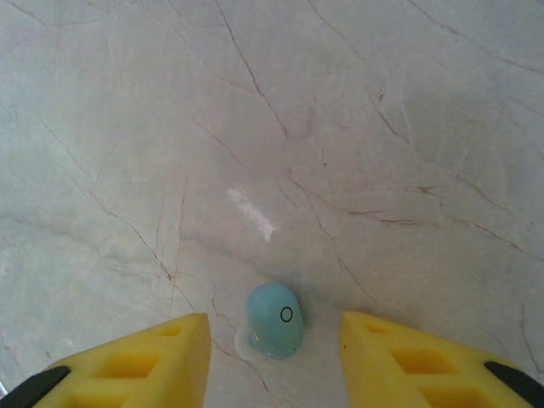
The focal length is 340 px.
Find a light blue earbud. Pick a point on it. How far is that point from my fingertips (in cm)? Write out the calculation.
Where the fingertips would meet: at (273, 331), depth ≈ 9.3 cm
Light blue earbud: at (274, 327), depth ≈ 9.1 cm
Forward = object depth − fingertip depth = 9.1 − 9.3 = -0.2 cm
Right of the fingertips ≈ 0.0 cm
Down from the fingertips ≈ -0.2 cm
Total distance = √(forward² + right² + down²) = √((-0.2)² + 0.0² + (-0.2)²) = 0.3 cm
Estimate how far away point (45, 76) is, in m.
0.13
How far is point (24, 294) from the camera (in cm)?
16.4
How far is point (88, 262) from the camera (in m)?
0.14
